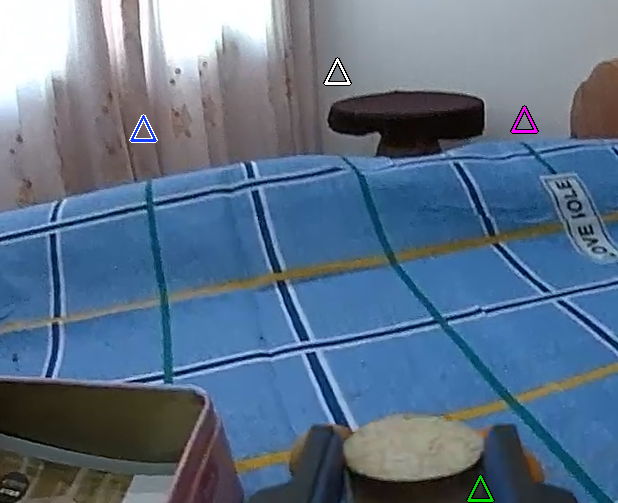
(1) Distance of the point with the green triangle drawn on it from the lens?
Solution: 4.2 in from the camera.
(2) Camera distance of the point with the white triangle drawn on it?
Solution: 99.5 in.
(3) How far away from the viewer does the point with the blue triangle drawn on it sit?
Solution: Maybe 58.9 in.
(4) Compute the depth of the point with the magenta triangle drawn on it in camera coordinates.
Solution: Around 92.2 in.
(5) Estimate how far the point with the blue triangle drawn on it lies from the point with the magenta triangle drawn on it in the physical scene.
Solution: That's roughly 65.3 in.
